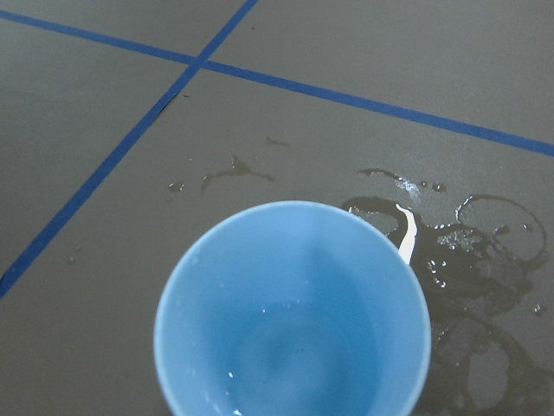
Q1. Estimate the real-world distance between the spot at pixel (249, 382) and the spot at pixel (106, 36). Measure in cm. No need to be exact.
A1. 32cm

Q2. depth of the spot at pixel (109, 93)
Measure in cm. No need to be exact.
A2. 31cm

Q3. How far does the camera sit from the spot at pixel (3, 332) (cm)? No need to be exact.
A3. 20cm

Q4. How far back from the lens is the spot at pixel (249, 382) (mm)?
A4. 173mm

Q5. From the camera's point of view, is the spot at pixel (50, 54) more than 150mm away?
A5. yes

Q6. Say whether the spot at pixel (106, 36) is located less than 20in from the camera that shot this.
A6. yes

